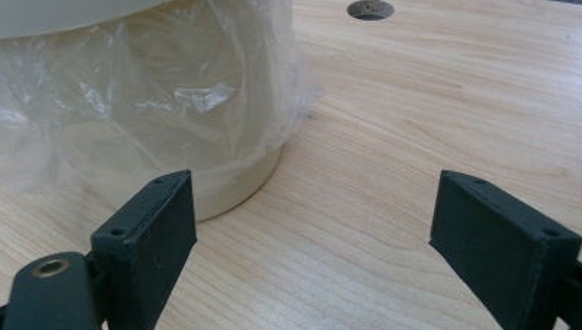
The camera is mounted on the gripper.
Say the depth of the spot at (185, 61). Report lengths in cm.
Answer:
Roughly 11.1 cm.
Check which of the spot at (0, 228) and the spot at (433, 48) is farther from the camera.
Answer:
That would be the spot at (433, 48).
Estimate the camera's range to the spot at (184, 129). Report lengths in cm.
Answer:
Looks like 12.4 cm.
